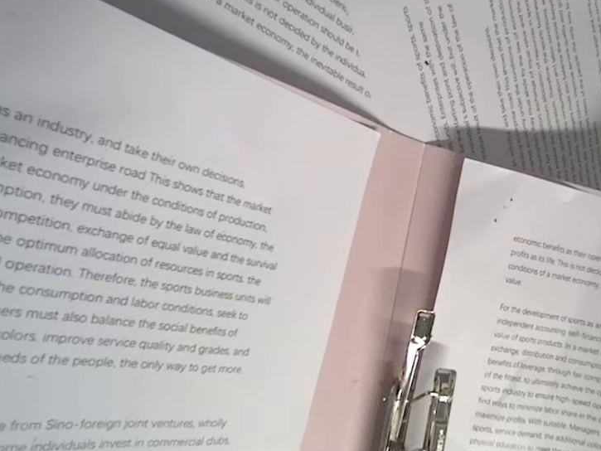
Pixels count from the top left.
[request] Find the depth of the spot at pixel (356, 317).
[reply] 25.3 cm
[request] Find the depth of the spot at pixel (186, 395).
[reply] 22.8 cm
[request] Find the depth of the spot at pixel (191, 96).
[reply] 22.0 cm
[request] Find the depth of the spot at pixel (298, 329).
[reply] 24.2 cm
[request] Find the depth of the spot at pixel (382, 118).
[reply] 25.0 cm
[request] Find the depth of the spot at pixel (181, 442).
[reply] 22.8 cm
